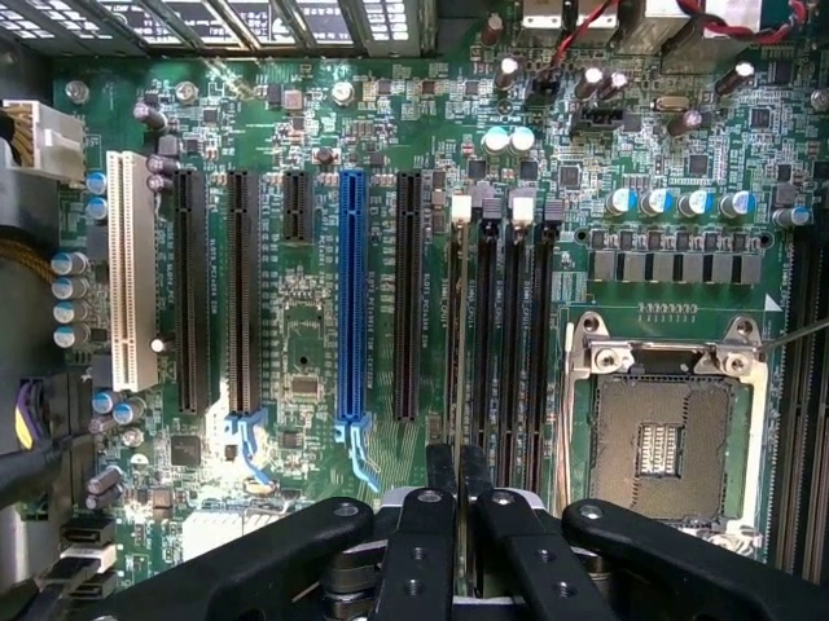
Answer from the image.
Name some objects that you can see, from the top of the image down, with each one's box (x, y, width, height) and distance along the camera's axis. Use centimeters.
white plastic connector: [576, 0, 43, 44], 16.4 cm
green motherboard: [54, 28, 772, 558], 18.1 cm
white plastic connector: [3, 100, 82, 85], 17.2 cm
white plastic connector: [106, 151, 52, 241], 17.8 cm
white plastic connector: [451, 195, 20, 30], 16.8 cm
white plastic connector: [512, 197, 23, 31], 16.8 cm
white plastic connector: [181, 510, 99, 51], 19.4 cm
white plastic connector: [60, 543, 57, 30], 19.8 cm

